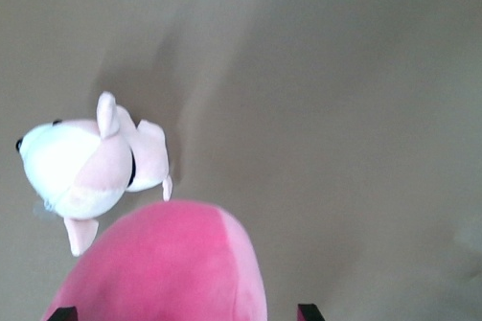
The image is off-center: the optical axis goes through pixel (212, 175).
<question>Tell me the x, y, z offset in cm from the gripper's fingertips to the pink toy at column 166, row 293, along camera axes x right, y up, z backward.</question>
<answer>[-1.2, 0.0, -2.3]</answer>
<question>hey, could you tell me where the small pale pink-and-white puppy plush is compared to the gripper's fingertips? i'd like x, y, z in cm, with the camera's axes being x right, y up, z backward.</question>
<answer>[-11.4, 7.1, -18.7]</answer>
